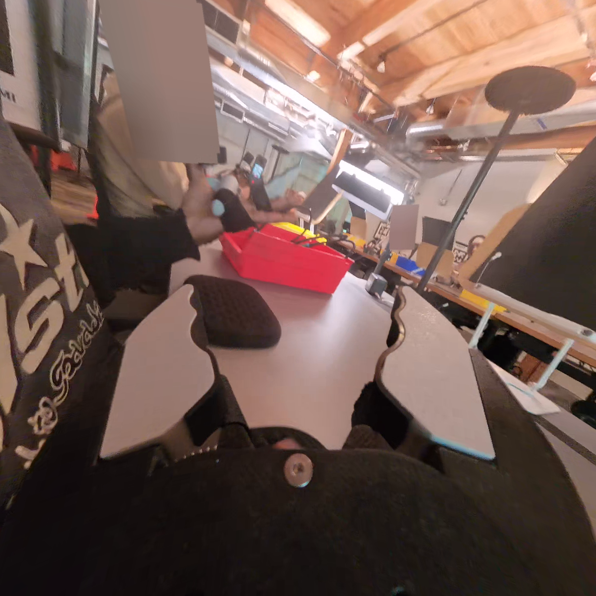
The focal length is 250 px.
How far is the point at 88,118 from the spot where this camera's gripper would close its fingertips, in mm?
723

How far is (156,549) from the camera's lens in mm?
40

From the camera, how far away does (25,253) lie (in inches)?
6.89

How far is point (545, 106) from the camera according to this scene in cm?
139.0

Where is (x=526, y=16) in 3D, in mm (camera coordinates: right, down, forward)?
(2348, -2883, 2565)

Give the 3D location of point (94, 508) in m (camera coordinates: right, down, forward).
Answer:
(-0.039, 0.040, 0.047)

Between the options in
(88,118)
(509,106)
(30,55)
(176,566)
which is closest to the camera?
(176,566)

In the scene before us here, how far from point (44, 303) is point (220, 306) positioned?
17.7 cm

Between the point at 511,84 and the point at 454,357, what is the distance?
206.1 cm

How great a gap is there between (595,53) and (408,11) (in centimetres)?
168.9

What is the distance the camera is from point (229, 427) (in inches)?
2.38

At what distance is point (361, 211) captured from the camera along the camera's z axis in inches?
116.52

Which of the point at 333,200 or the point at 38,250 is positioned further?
the point at 333,200

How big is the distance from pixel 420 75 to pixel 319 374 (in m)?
5.350

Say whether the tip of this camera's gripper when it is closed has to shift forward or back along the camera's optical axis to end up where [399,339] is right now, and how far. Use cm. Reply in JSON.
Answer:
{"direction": "back", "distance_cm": 5.6}

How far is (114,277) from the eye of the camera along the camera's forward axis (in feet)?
1.152

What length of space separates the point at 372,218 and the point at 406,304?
4330 millimetres

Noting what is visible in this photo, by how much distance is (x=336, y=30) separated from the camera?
3736mm

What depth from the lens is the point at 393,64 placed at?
398.2 centimetres

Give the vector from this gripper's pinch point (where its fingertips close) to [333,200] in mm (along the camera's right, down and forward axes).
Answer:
(180, -486, 1118)

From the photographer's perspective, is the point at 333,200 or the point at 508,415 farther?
the point at 333,200

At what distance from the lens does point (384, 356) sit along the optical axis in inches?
3.28

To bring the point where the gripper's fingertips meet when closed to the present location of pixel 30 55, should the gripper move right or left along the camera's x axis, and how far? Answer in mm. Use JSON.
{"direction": "left", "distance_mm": 424}

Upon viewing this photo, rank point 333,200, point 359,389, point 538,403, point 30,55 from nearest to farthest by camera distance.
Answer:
1. point 359,389
2. point 30,55
3. point 538,403
4. point 333,200

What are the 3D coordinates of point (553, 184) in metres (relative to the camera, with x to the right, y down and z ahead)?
(0.560, -0.248, 0.548)

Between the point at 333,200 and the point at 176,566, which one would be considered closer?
the point at 176,566

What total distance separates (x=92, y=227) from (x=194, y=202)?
0.140 metres
